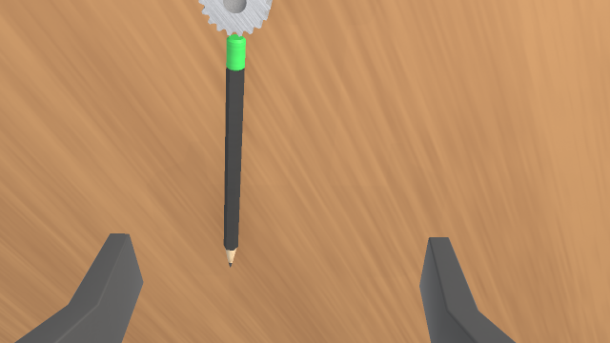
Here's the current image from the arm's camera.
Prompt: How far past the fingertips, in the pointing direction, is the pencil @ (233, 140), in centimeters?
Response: Still 10.8 cm.

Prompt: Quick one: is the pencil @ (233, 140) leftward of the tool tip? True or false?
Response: true

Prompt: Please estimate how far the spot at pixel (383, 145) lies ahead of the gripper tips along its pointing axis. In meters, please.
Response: Roughly 0.116 m.

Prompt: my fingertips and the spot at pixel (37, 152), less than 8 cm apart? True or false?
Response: false

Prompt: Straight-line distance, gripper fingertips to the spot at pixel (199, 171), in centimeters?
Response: My estimate: 13.9 cm.

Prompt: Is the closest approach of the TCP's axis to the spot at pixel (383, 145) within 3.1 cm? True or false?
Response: false

